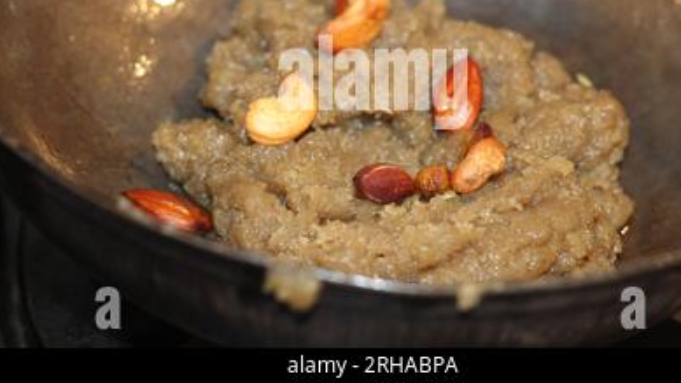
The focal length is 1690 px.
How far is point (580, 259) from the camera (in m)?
0.398
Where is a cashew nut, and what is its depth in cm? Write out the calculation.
Location: (282, 112)
Edges: (252, 139), (312, 88)
Apparent span = sqrt((312 - 252)^2 + (139 - 88)^2) = 79 px
True span: about 1.9 cm
Distance = focal length * true span / apparent span = 1690 * 1.9 / 79 = 40.6 cm
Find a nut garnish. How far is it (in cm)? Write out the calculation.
Location: (170, 208)
Edges: (125, 191), (210, 226)
Apparent span = sqrt((210 - 125)^2 + (226 - 191)^2) = 92 px
True span: about 2.2 cm
Distance = focal length * true span / apparent span = 1690 * 2.2 / 92 = 40.4 cm
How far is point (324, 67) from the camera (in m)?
0.428
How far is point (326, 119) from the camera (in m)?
0.419
